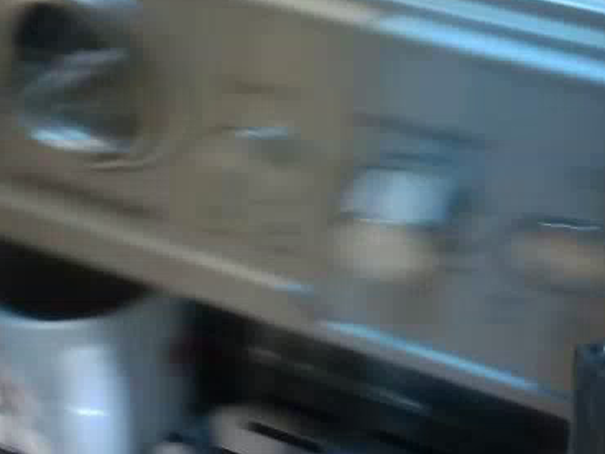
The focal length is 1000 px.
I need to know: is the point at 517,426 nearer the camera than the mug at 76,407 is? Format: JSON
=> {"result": false}
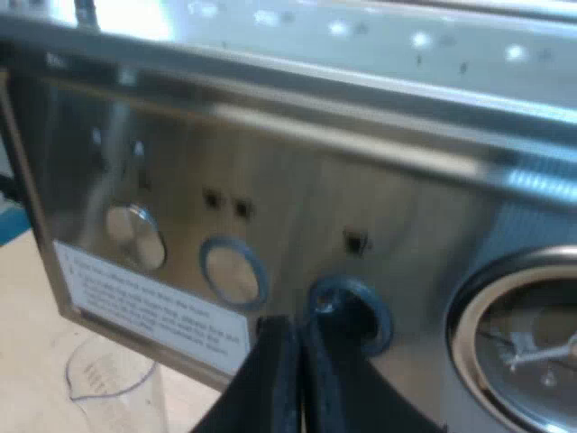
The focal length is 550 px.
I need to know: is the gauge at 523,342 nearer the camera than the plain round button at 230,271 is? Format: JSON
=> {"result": true}
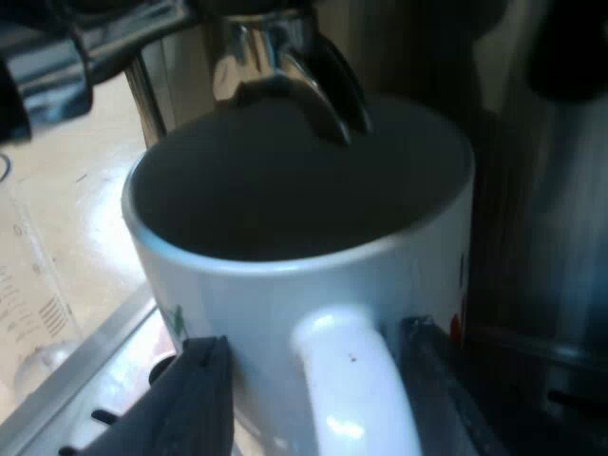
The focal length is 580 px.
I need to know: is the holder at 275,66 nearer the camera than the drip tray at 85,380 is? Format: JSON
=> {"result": true}
